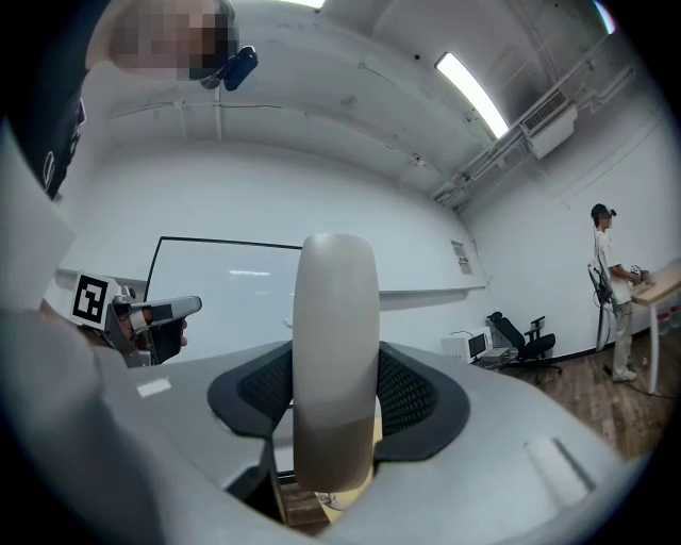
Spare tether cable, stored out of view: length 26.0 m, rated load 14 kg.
Say how far the point at <334, 350> is from the spot at pixel <422, 185>. No need to be exact. -> 2.9 m
The spot at pixel <422, 185> or the spot at pixel <289, 349>, which one's closer? -> The spot at pixel <289, 349>
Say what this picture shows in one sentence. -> A fisheye view from a gripper with a smooth, pale, rounded object between its black fingers, in a white-walled room with people in it.
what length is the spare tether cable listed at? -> The spare tether cable is listed at 26.0 m.
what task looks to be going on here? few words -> gripping a pale rounded object
Of the point at <334, 350> and the spot at pixel <254, 168>, which lies nearer to the camera? -> The point at <334, 350>
In this picture, how far from the camera is the spot at pixel <254, 139>? No need to be exact. -> 1.5 m
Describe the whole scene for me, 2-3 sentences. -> Black gripper fingers sit either side of an upright off-white object in the middle of a wide fisheye view. On the left, someone close to the camera has a second gripper device with a black and white square marker on it. Behind are a whiteboard, an office chair, ceiling lights, and a person in a dark cap standing at a wooden table on the right.
